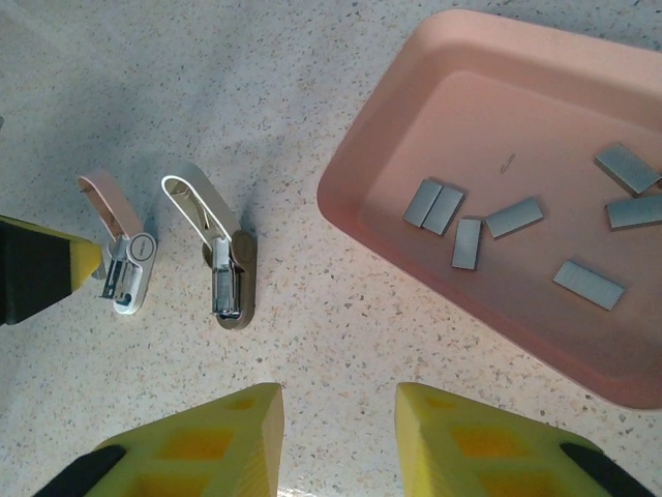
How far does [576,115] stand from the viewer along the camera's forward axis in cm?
21.0

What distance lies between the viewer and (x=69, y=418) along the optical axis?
1.087 ft

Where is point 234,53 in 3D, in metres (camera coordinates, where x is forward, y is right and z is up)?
(0.340, -0.083, 0.169)

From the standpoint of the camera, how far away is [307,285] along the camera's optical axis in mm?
261

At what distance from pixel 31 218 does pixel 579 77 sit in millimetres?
498

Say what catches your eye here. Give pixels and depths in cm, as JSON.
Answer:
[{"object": "salmon-pink tray", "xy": [352, 197], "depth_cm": 24.5}, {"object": "stapler", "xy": [116, 254], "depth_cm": 31.5}]

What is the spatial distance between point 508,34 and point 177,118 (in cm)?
27.3

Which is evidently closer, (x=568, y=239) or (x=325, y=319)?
(x=568, y=239)

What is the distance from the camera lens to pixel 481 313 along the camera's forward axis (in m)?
0.210

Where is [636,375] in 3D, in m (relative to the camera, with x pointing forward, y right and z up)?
(0.175, 0.133, -0.054)

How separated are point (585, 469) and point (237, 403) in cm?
5.9

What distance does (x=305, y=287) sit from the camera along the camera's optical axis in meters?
0.261

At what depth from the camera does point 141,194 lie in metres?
0.354

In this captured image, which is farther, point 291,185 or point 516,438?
point 291,185

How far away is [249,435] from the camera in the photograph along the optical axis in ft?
0.218

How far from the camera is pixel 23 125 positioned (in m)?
0.476

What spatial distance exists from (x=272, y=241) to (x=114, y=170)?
0.670 feet

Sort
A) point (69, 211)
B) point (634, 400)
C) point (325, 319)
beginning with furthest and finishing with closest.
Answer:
point (69, 211) > point (325, 319) > point (634, 400)
